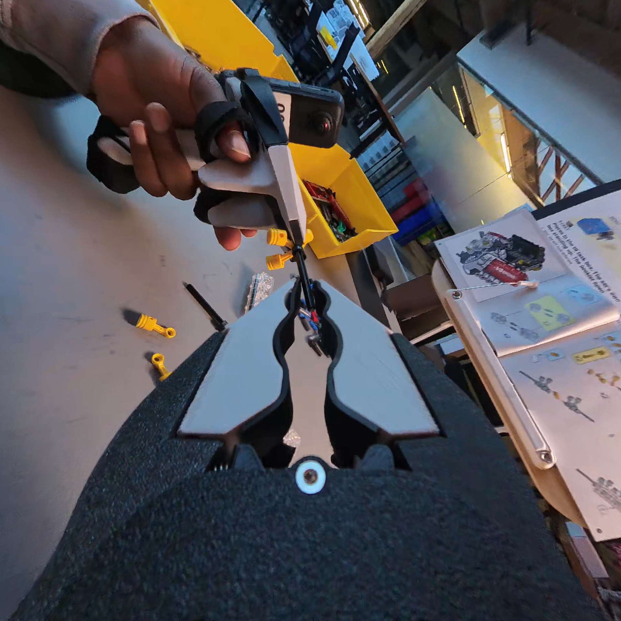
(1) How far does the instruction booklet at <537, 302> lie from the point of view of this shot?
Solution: The camera is 315mm from the instruction booklet at <537, 302>.
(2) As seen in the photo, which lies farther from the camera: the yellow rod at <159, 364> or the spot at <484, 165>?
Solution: The spot at <484, 165> is further away.
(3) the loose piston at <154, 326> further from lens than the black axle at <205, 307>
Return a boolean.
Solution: false
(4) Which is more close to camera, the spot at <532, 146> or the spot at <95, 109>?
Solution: The nearer one is the spot at <95, 109>.
